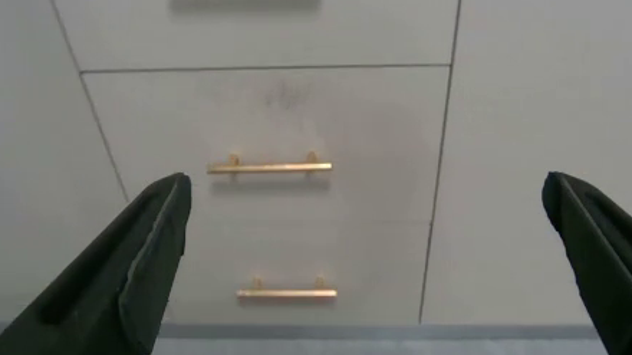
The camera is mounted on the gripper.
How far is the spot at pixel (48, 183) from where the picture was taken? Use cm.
About 63.9 centimetres.
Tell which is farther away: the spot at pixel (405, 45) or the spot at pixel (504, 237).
The spot at pixel (504, 237) is farther.
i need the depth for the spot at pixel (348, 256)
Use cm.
Close to 71.1 centimetres.
